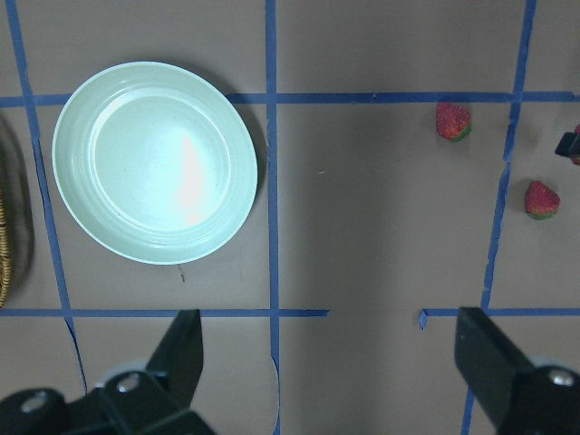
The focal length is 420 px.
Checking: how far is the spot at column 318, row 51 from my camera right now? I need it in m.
0.397

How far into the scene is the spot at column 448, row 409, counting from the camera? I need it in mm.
522

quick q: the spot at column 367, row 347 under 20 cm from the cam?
No.

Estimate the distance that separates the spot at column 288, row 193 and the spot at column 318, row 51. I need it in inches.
5.5

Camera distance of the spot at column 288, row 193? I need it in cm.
43.9

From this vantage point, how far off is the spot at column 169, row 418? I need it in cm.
8.0

